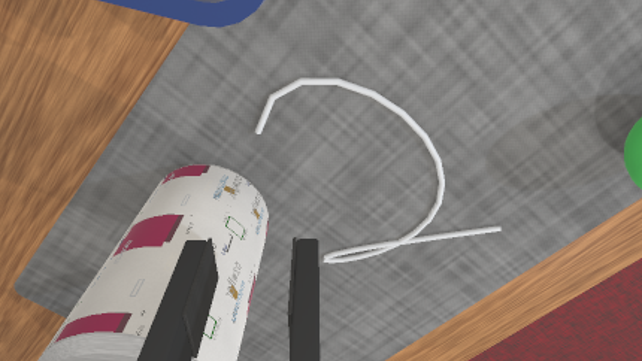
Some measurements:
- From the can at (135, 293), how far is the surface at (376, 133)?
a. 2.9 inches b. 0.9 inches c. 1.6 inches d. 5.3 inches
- d
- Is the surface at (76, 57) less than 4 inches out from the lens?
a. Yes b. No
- b
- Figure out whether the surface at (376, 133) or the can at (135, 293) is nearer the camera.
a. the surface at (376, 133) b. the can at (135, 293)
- b
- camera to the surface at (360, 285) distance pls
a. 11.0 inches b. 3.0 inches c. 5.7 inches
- a
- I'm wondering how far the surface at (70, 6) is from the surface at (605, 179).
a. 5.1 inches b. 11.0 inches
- b
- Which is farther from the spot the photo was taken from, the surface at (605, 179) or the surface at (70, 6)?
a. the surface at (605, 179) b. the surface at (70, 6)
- a
